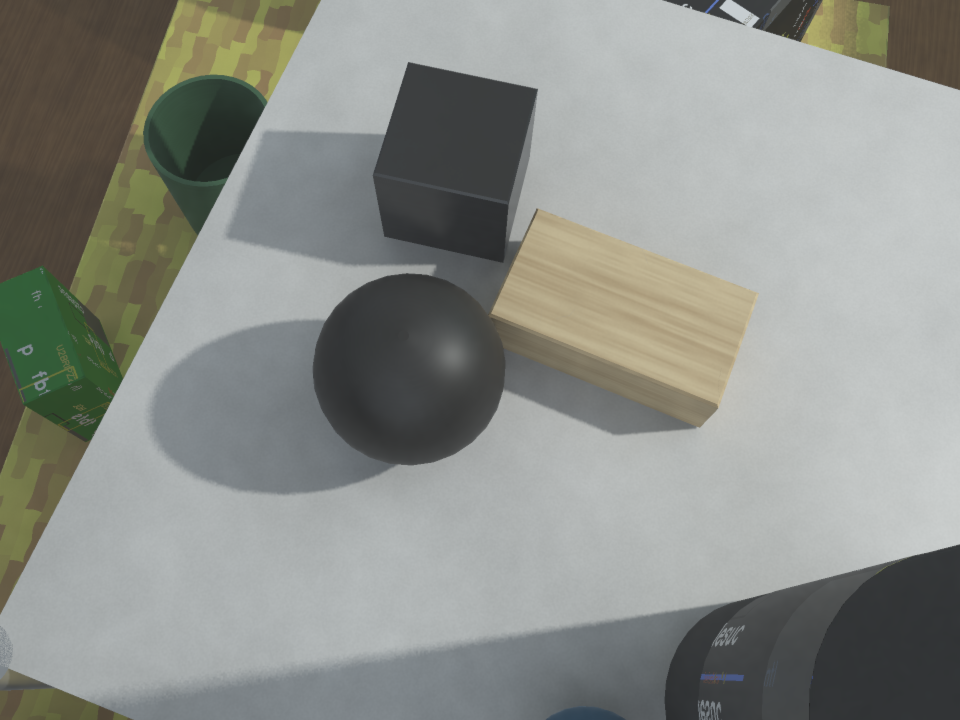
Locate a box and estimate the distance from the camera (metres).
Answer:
[57, 352], 0.486 metres

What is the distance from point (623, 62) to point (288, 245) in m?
0.138

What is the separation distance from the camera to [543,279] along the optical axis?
0.274 meters

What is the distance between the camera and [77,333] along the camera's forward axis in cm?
50.9

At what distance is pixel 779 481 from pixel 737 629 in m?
0.079

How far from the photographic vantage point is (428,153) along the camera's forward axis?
0.267 meters

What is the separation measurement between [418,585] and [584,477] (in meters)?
0.060

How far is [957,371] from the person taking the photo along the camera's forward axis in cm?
29.1

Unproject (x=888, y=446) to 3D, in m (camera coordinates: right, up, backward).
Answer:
(0.128, -0.027, -0.283)

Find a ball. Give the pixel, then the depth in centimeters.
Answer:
(409, 369), 23.2 centimeters

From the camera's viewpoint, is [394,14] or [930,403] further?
[394,14]

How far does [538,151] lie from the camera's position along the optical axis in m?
0.315

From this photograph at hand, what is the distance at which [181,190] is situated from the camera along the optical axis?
1.733ft

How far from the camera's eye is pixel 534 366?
0.290 meters

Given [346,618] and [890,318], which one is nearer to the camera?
[346,618]

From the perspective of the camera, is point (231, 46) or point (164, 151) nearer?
point (164, 151)

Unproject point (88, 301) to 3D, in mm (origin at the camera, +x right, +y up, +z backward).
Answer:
(-254, 38, -586)

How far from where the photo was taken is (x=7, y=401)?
4.813 feet

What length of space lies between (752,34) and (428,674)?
0.822 feet
